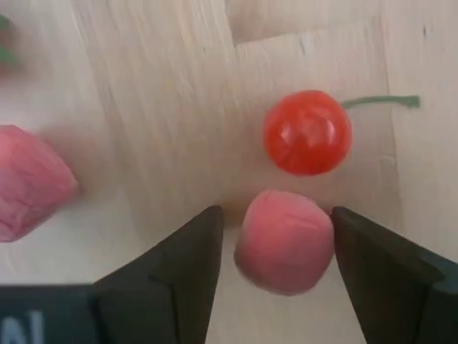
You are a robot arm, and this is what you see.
<question>If the pink fruit near (12, 182) started tipping sideways toward the small red round fruit near (307, 124), which side of the pink fruit near (12, 182), right or left as the camera sees it, would need a brace?</question>
<answer>right</answer>
<question>Would nudging the pink fruit near (12, 182) leftward in the camera's view give it more room from the small red round fruit near (307, 124)?</question>
<answer>yes</answer>
